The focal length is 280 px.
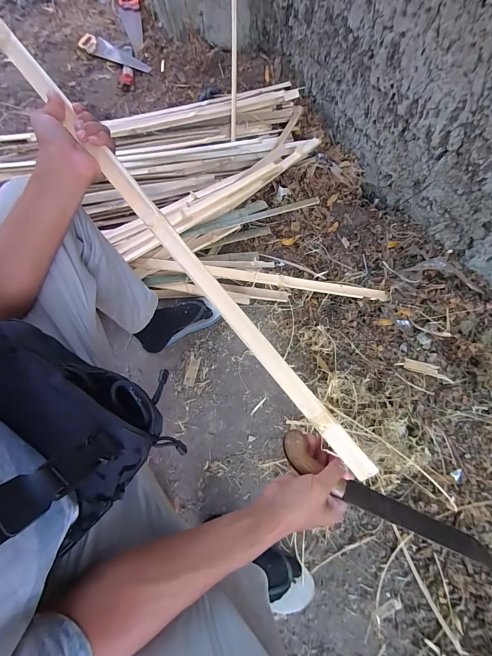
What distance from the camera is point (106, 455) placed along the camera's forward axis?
0.901 ft

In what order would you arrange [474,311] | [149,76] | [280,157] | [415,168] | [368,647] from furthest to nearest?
[149,76]
[280,157]
[415,168]
[474,311]
[368,647]

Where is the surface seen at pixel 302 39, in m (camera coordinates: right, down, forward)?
(0.198, -1.023, 0.983)

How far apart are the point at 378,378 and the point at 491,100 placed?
0.66m

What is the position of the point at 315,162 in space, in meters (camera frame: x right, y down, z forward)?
(0.235, -0.566, 0.951)

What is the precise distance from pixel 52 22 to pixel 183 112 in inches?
46.68

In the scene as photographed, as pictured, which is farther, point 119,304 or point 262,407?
point 262,407

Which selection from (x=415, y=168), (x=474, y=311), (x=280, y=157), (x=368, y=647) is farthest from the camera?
(x=280, y=157)

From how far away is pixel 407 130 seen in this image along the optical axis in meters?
0.77

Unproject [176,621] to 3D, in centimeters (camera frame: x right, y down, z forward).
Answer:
(-7.6, 32.0, 30.9)

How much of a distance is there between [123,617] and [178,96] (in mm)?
1491

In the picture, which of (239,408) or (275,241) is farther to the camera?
(275,241)

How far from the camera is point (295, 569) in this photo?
618 millimetres

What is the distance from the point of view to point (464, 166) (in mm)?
693

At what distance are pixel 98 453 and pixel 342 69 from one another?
120.8 cm

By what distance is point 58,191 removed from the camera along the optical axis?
0.36m

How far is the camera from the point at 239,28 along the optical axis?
119.8cm

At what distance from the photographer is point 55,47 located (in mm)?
1379

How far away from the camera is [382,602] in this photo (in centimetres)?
61.9

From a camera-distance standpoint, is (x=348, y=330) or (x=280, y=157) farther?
(x=280, y=157)

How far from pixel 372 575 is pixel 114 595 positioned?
61.2 cm

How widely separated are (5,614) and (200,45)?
1.68 m

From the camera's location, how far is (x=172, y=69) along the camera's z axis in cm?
118.6
